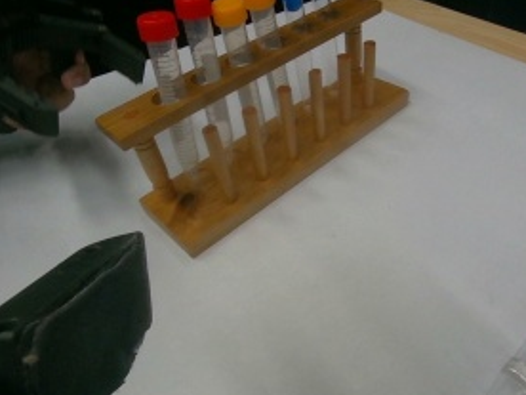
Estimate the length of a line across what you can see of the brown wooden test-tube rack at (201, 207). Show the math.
Real span ≈ 19.2 cm
Opposite edges: (152, 183), (374, 64)
Apparent span = √((374 − 152)² + (183 − 64)²) = 252 px
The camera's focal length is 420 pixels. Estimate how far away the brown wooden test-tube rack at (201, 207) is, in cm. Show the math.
Depth = focal length × real span / apparent span = 420 × 19.2 / 252 = 32.0 cm
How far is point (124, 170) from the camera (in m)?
0.356
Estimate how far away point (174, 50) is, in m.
0.248
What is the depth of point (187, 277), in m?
0.268
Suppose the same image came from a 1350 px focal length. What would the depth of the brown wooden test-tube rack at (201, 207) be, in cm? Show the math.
Depth = focal length × real span / apparent span = 1350 × 19.2 / 252 = 102.9 cm
